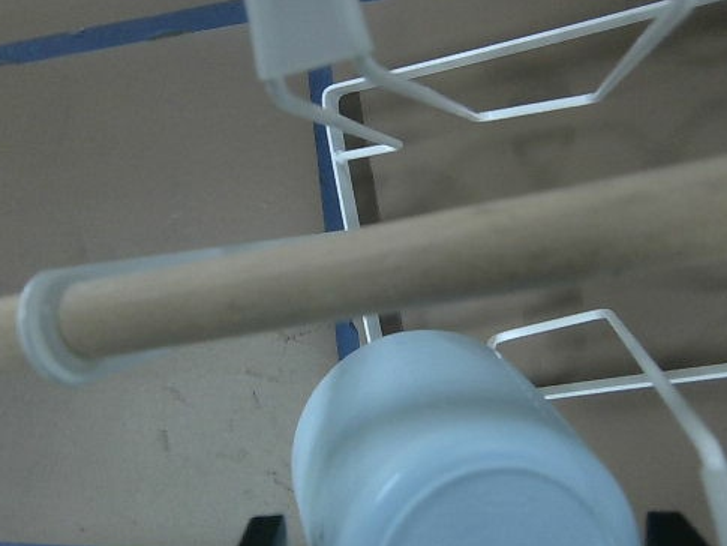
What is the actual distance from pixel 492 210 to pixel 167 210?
0.242 meters

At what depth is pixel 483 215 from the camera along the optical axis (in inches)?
3.75

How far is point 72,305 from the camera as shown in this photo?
0.387ft

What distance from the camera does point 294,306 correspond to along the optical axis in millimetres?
105

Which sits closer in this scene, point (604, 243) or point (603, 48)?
point (604, 243)

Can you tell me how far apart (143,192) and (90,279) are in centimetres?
20.5

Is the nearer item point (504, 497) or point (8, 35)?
point (504, 497)

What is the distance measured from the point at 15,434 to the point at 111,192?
13.4cm

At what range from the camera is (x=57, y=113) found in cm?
32.6

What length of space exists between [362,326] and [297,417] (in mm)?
52

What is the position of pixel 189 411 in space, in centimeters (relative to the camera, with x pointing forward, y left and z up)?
(32.0, 7.8, -6.3)

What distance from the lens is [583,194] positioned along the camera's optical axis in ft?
0.297

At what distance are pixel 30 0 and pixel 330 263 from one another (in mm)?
292

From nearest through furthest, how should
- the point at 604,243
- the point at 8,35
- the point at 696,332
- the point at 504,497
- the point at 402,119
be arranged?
the point at 604,243
the point at 504,497
the point at 696,332
the point at 402,119
the point at 8,35

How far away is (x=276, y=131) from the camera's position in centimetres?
29.2

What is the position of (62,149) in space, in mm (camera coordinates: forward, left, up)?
(327, 137, 56)

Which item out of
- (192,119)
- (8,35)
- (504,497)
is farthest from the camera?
(8,35)

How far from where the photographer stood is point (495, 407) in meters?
0.134

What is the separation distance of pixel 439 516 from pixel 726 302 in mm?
171

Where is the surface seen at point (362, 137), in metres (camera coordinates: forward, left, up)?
(0.278, 0.000, 0.054)

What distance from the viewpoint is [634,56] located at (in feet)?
0.796

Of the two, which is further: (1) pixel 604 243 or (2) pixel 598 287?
(2) pixel 598 287

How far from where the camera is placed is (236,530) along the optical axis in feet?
1.045
